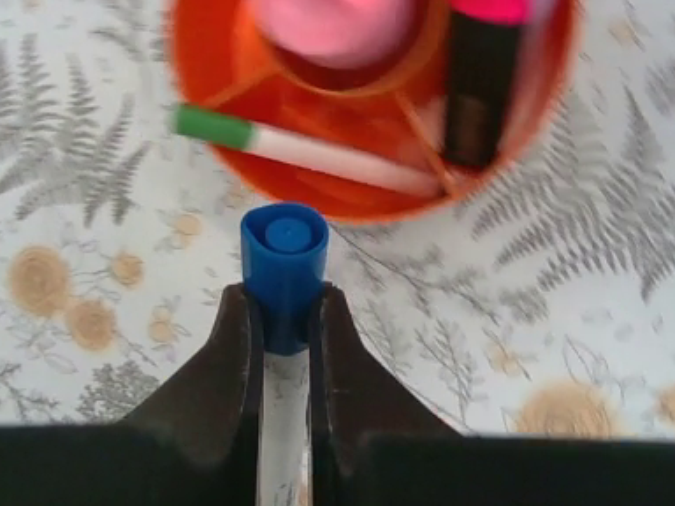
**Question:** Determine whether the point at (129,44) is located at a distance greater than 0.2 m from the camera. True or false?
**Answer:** True

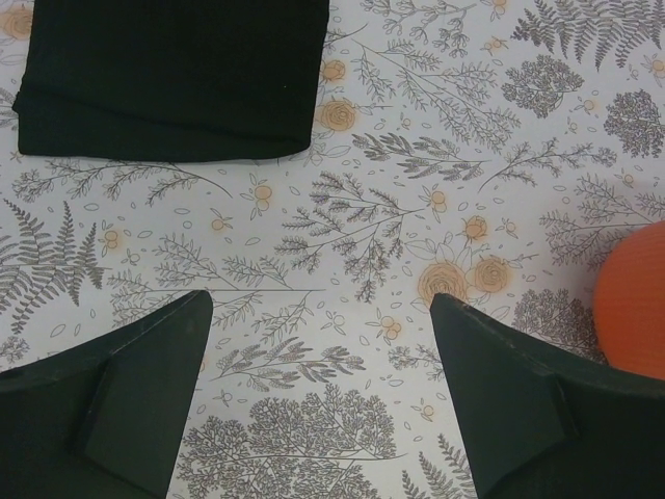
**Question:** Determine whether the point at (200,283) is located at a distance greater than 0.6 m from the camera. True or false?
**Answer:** False

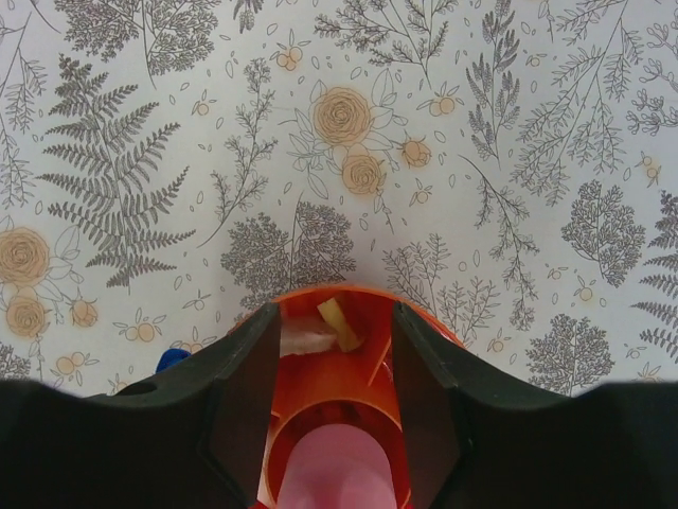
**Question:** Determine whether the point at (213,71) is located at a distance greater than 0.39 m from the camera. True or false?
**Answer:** False

